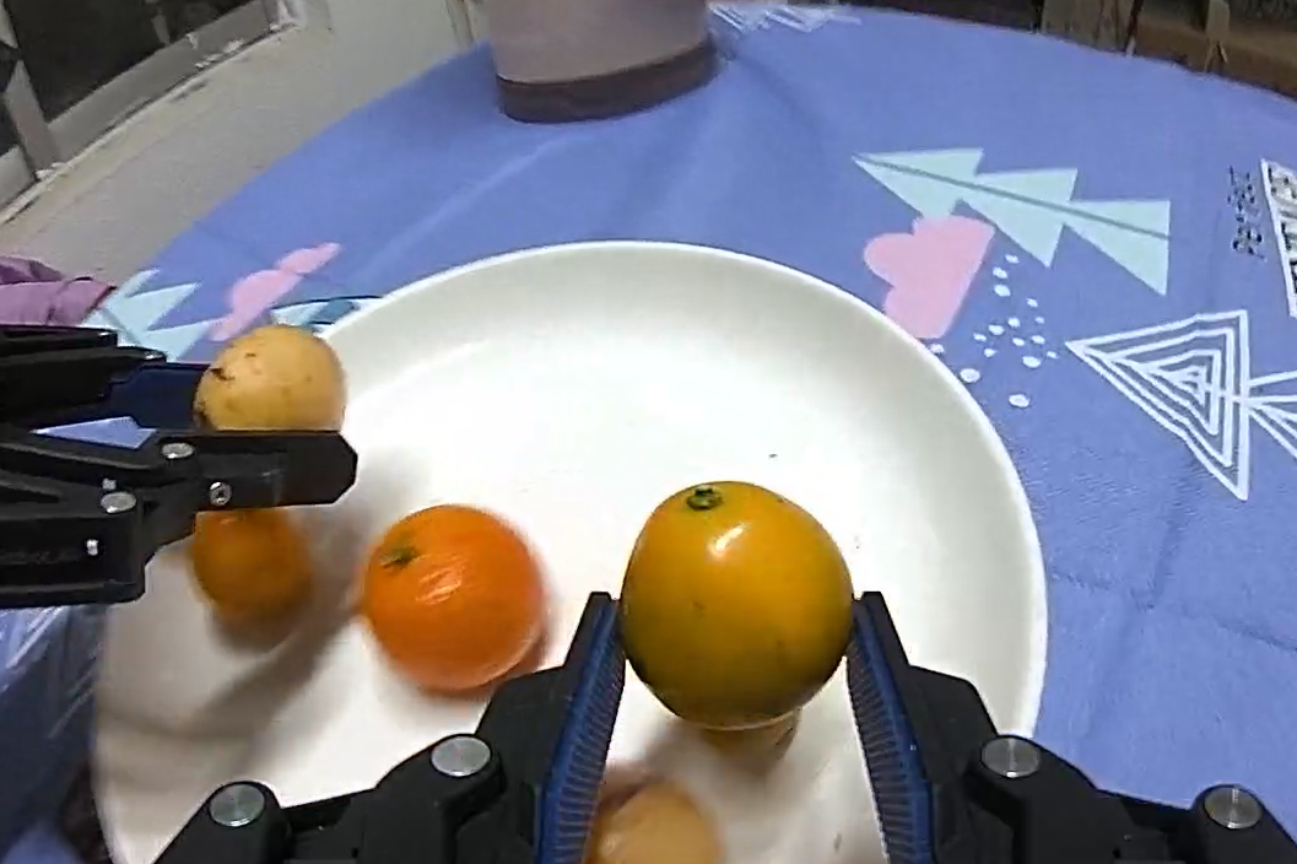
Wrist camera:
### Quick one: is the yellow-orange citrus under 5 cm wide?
yes

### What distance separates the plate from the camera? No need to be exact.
~26 cm

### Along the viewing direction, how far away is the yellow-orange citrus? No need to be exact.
~11 cm

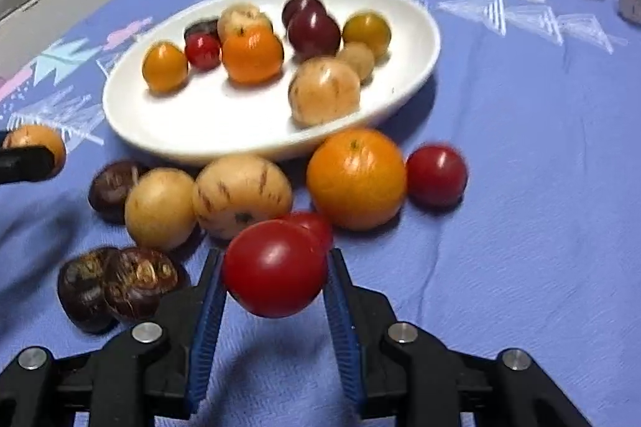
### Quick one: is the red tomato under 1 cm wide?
no

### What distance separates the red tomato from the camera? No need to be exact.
~10 cm

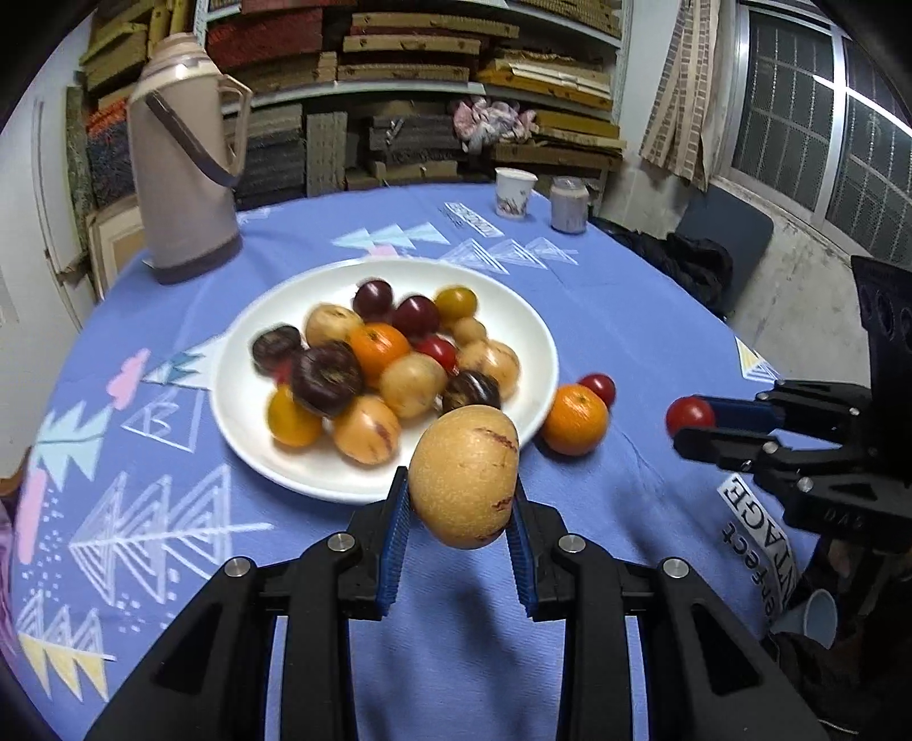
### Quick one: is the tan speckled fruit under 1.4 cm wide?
no

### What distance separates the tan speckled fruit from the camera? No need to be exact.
~9 cm

